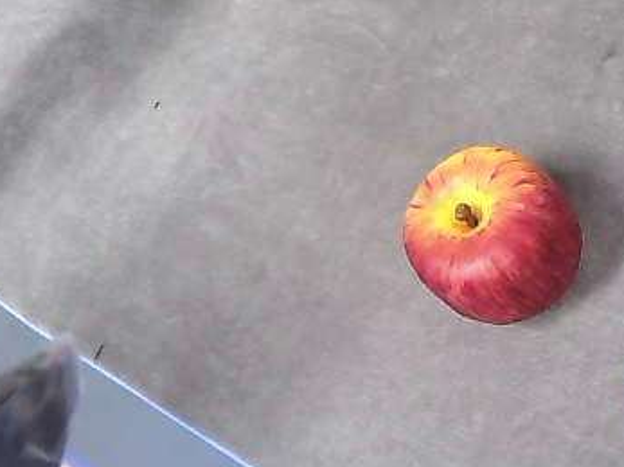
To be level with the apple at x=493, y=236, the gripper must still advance 176 millimeters.
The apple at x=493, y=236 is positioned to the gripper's right.
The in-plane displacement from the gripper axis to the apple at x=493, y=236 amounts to 52 millimeters to the right and 52 millimeters down.
